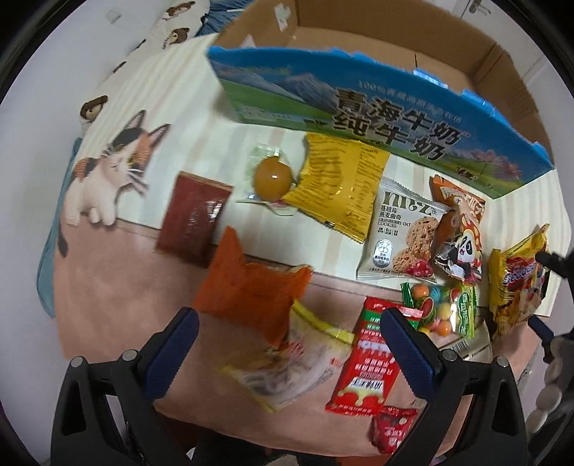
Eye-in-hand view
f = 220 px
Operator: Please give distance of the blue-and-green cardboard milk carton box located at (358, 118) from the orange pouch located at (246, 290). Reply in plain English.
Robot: They're about 17.7 cm apart.
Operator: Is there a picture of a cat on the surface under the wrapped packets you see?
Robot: Yes, on the left.
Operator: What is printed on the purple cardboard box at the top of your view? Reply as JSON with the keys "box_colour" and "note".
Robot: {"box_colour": "blue and green", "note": "The cardboard box at the top is not purple; it is blue and green with small printed text on its side."}
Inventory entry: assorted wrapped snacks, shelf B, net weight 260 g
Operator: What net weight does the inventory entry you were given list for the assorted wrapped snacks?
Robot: 260 g
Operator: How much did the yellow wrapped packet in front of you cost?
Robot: Can't tell from the photo.
